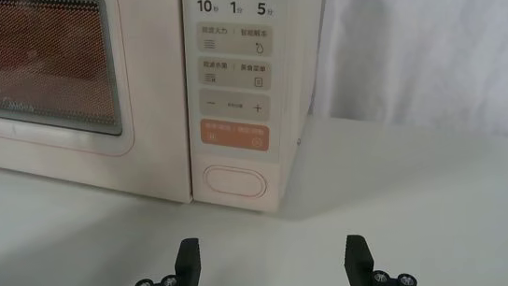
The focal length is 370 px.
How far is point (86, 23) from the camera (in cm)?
29.8
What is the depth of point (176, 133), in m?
0.318
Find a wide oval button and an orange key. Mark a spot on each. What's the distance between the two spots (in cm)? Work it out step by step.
Wide oval button: at (235, 180), depth: about 32.4 cm
Orange key: at (235, 135), depth: about 30.5 cm
Difference across the image: about 4.1 cm
Depth difference = 32.4 - 30.5 = 1.9 cm
Distance = sqrt(difference across the image^2 + depth difference^2) = sqrt(4.1^2 + 1.9^2) = 4.5 cm
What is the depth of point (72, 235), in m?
0.317
